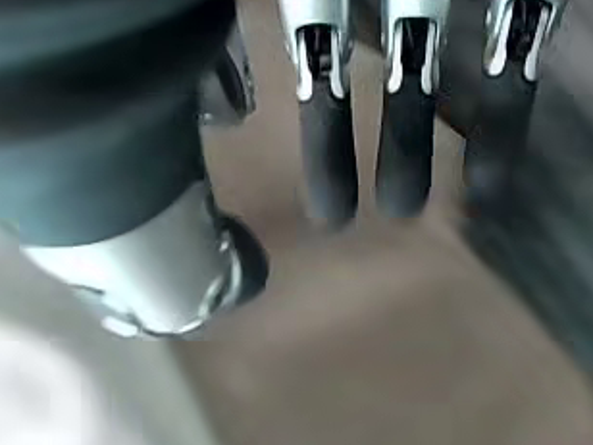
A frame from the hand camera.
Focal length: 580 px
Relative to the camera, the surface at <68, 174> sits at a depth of three inches.
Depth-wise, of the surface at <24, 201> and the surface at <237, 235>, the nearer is the surface at <24, 201>.
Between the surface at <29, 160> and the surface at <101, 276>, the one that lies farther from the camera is the surface at <101, 276>.
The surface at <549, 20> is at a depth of four inches.
